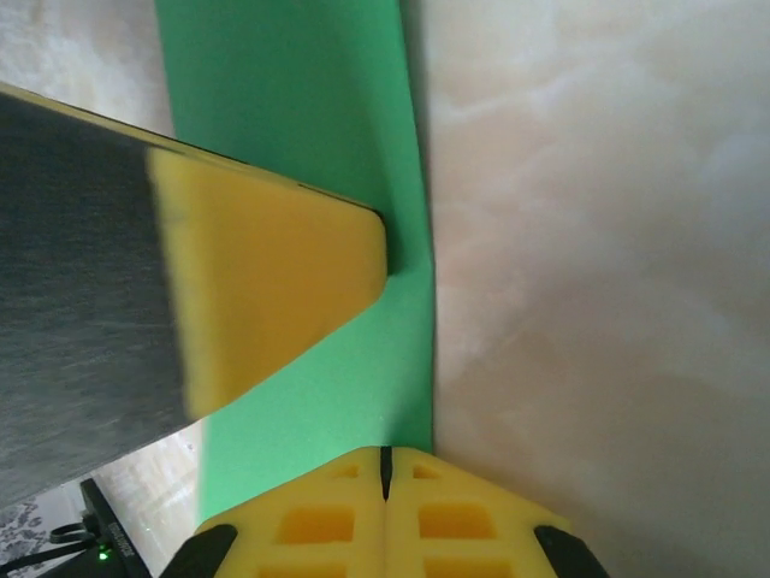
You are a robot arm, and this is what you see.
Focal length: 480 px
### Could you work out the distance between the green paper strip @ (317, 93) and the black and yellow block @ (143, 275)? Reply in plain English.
The distance of the green paper strip @ (317, 93) from the black and yellow block @ (143, 275) is about 54 mm.

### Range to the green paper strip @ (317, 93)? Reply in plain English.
The distance between the lens and the green paper strip @ (317, 93) is 92 mm.

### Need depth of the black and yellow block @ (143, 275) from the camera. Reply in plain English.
The black and yellow block @ (143, 275) lies at roughly 56 mm from the camera.

